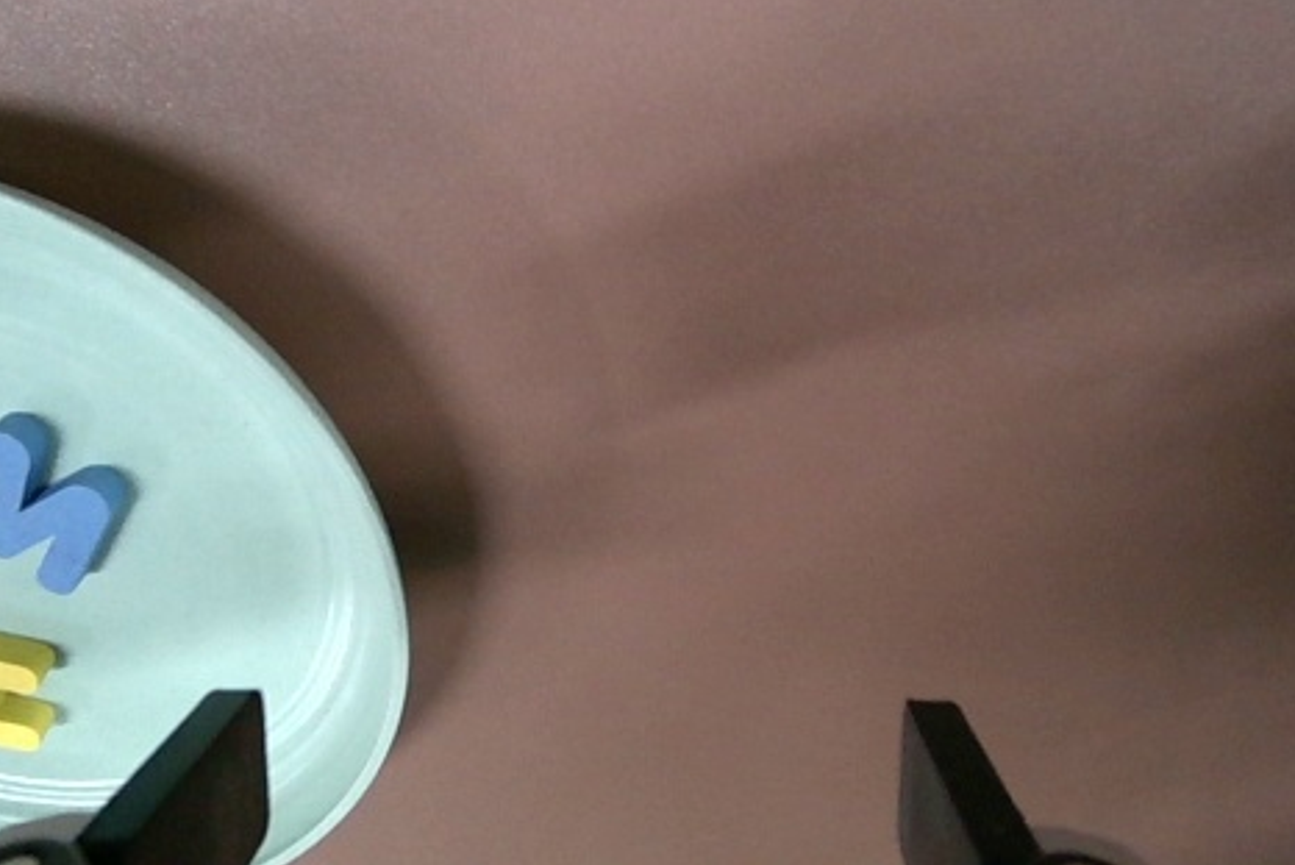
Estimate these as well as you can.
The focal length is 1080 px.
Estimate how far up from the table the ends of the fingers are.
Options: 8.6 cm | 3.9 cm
8.6 cm

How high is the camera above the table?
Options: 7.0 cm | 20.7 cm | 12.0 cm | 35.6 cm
20.7 cm

